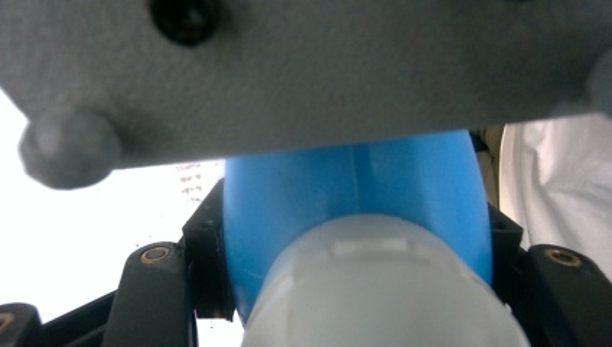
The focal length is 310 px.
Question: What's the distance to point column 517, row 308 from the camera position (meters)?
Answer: Roughly 0.071 m

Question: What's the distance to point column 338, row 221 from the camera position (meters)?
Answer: Roughly 0.066 m

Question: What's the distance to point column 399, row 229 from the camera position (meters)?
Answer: Roughly 0.063 m

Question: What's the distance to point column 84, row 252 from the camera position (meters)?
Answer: Roughly 0.323 m

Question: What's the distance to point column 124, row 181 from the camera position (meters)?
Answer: Roughly 0.313 m

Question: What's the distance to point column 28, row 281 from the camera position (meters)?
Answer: Roughly 0.329 m

